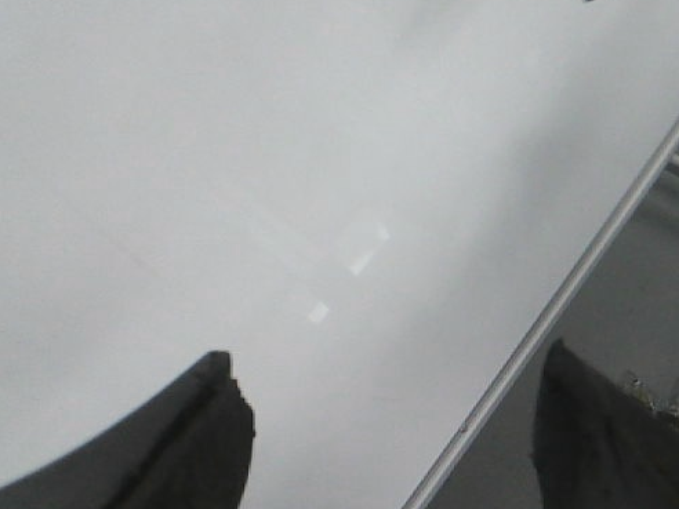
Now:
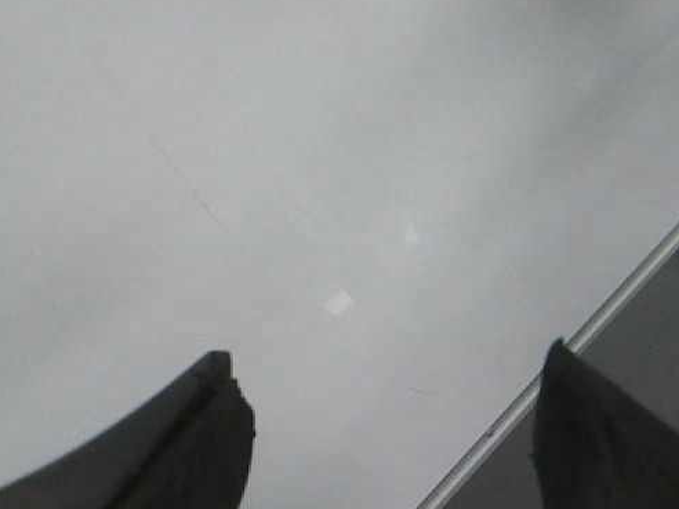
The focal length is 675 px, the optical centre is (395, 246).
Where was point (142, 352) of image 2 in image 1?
[98, 397]
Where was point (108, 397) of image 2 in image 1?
hidden
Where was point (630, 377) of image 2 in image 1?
[614, 342]
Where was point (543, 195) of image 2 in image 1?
[489, 182]
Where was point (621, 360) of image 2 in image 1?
[604, 327]
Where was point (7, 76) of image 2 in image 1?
out of view
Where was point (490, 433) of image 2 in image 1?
[470, 423]
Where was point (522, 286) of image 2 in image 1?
[481, 274]
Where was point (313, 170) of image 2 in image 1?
[250, 190]
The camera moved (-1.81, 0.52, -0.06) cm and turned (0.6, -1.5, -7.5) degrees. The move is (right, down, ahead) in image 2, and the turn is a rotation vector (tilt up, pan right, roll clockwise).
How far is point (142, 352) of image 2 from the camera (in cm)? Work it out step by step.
Same point in image 1: (98, 397)
Lens distortion: small
Corrected for the turn = (98, 397) rotated by (-0.6, 1.5, 7.5) degrees = (101, 364)
Disparity in x = 101 - 142 = -41 px
Pixels from centre = 101 - 395 = -294 px
Depth = (focal length * move right - pixels from centre * move ahead) / disparity = (675 * (-1.81) - (-294) * (-0.06)) / (-41) = (-1221.75 - 17.64) / (-41) = -1239.39 / (-41) = 30.2 cm
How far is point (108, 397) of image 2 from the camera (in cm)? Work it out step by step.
Same point in image 1: hidden, so can't triangulate
Depth by eye ≈ 30.0 cm
